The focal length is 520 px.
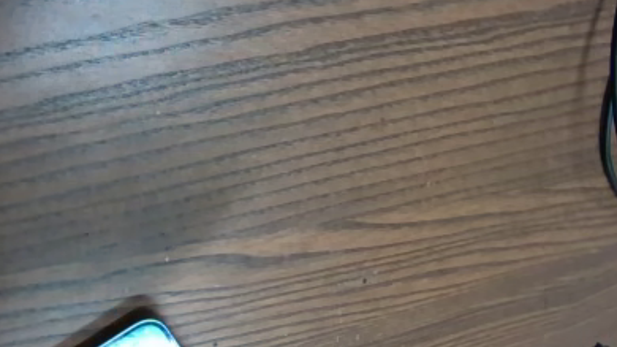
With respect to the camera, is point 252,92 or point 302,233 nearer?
point 252,92

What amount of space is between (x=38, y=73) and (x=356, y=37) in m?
0.122

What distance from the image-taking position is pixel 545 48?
277 millimetres

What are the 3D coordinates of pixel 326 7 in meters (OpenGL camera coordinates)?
(0.007, 0.066, -0.210)

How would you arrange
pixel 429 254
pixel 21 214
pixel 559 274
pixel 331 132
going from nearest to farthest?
pixel 21 214 → pixel 331 132 → pixel 429 254 → pixel 559 274

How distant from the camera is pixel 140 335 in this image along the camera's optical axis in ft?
0.648

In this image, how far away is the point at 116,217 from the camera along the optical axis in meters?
0.188

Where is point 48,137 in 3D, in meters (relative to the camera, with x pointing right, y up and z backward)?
(-0.088, 0.012, -0.171)

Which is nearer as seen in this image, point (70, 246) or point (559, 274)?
point (70, 246)

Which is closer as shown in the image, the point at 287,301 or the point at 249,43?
the point at 249,43

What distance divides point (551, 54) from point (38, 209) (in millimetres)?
257

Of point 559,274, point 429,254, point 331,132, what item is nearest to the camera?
point 331,132

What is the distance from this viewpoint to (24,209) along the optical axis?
0.173 meters

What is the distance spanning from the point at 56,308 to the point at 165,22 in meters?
0.111

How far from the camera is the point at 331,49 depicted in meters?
0.216

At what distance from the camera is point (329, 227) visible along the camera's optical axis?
23.7 centimetres

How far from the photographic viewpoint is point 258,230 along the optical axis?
219 millimetres

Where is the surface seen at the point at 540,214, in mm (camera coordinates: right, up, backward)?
(139, -25, -312)

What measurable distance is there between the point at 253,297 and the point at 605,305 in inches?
11.49

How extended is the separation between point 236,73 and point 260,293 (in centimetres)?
9.6

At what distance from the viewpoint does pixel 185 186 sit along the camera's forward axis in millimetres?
199

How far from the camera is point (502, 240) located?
0.986 ft

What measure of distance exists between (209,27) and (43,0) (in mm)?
54
